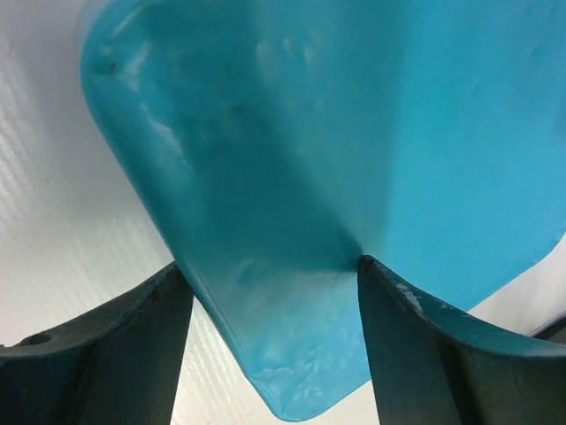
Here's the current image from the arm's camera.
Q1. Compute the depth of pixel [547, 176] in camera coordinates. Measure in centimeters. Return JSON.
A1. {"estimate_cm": 17}

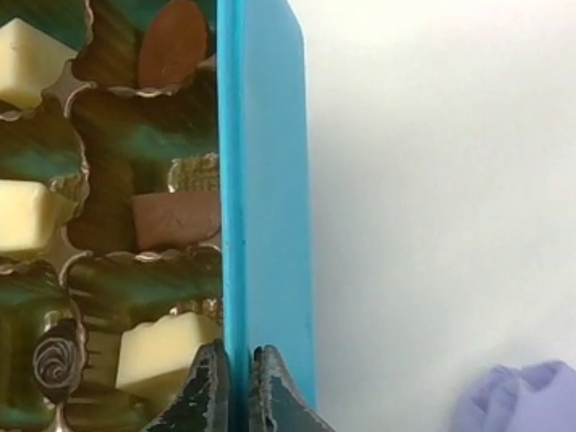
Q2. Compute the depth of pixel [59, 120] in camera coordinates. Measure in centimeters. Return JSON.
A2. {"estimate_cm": 20}

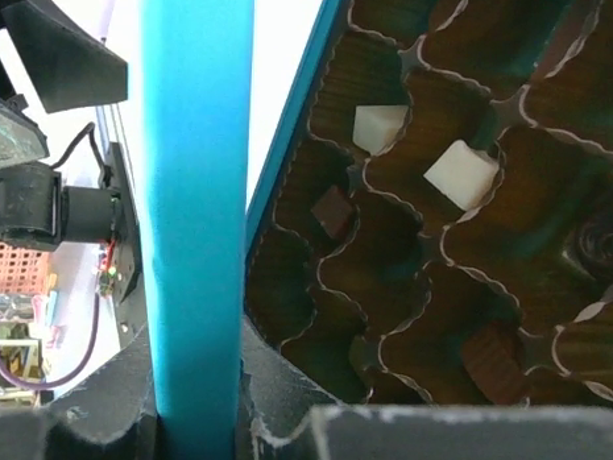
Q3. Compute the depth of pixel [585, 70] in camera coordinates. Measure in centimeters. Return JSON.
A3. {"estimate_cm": 15}

